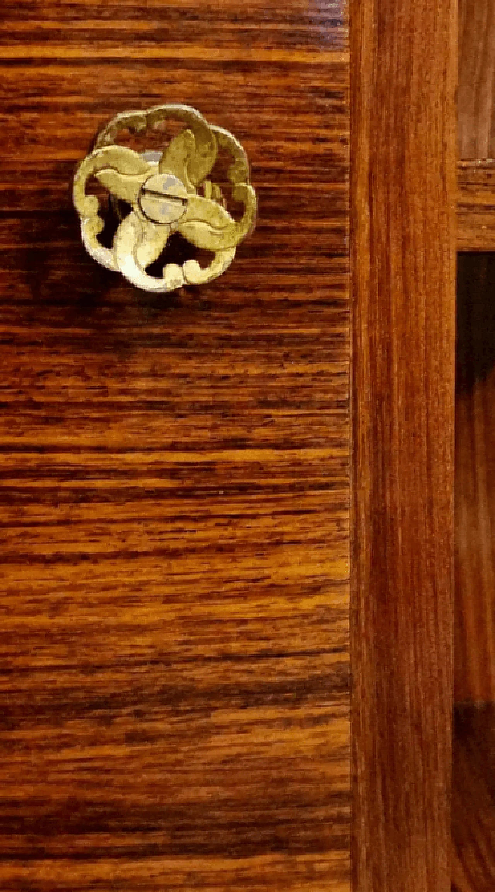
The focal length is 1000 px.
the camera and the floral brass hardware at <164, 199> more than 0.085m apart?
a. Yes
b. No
a.
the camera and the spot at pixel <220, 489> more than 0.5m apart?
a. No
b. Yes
a.
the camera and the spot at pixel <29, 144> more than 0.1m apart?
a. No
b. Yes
b.
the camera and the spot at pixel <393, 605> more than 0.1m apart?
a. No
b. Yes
b.
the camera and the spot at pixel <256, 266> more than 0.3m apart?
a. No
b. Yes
a.
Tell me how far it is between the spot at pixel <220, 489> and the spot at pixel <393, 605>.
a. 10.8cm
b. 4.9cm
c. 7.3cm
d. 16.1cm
b.
